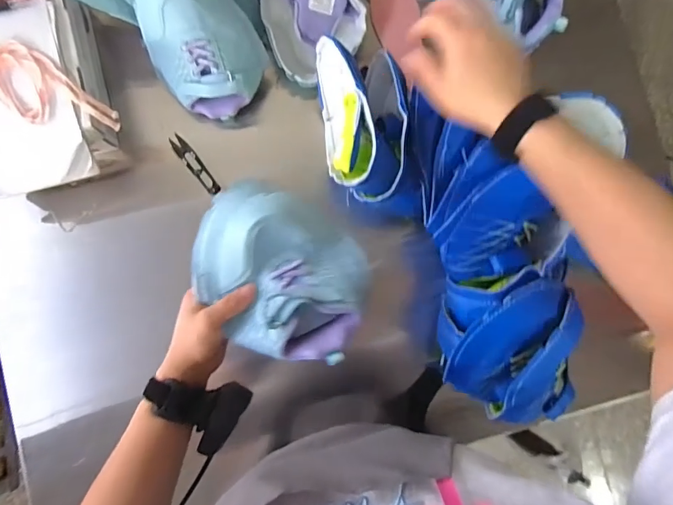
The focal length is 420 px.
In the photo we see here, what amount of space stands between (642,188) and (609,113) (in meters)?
0.377

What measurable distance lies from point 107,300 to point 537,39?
5.264 ft

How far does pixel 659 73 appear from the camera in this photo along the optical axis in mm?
1531

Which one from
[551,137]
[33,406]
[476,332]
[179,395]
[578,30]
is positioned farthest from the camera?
[33,406]

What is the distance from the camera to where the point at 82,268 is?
1.497 metres

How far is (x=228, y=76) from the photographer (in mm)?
553

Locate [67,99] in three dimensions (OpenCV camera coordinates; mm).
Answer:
(-325, -185, 510)

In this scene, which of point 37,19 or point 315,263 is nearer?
point 315,263

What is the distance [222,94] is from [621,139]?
0.575m

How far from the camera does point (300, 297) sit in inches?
16.46

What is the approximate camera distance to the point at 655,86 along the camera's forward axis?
1.539 m

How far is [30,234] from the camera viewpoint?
129.8 centimetres

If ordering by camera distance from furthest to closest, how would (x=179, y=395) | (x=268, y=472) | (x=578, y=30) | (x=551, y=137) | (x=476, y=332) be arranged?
1. (x=578, y=30)
2. (x=476, y=332)
3. (x=179, y=395)
4. (x=551, y=137)
5. (x=268, y=472)

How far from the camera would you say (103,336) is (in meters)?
1.621

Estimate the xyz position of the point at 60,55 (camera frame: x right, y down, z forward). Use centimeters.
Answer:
(-33.5, -23.9, 51.3)

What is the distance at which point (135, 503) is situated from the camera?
37.3cm

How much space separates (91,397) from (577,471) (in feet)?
5.394

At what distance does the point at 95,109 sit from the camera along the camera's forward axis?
0.523 m

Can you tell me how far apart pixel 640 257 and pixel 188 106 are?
21.70 inches

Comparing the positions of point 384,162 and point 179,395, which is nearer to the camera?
point 179,395

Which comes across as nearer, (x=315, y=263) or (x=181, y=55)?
(x=315, y=263)

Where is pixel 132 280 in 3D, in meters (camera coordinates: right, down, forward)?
(-0.805, 0.110, 1.663)

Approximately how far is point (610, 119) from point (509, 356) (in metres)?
0.400
